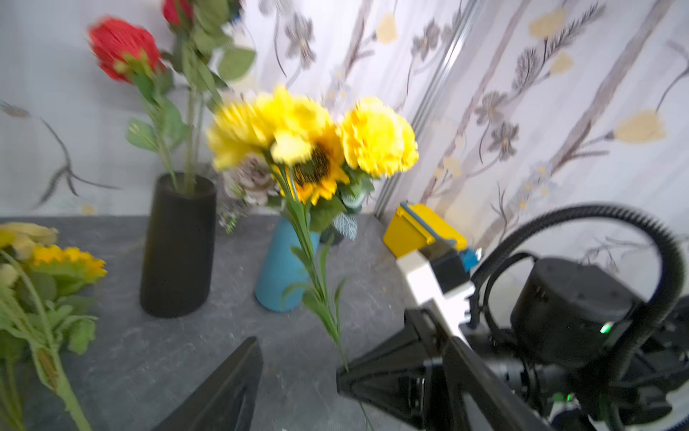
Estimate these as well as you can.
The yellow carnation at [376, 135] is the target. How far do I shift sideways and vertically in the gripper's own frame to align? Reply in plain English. It's 24 mm right and 48 mm up in the gripper's frame.
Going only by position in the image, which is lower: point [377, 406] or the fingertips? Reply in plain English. Point [377, 406] is lower in the image.
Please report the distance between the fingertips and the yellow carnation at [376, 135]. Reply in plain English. The gap is 171 mm.
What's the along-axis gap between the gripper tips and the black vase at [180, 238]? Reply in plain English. Roughly 214 mm.
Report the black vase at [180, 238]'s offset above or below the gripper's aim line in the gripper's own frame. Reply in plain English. For the arm to point straight at the black vase at [180, 238], its up/down shift in the end effector's frame is 88 mm down.
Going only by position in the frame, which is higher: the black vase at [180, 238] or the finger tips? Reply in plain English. The black vase at [180, 238] is higher in the frame.
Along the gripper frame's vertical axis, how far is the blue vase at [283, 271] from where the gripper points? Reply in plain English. The TCP, moving up or down in the tool frame to center on the blue vase at [283, 271], needs to go 190 mm down.
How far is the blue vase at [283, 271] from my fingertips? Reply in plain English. I'd put it at 353 mm.
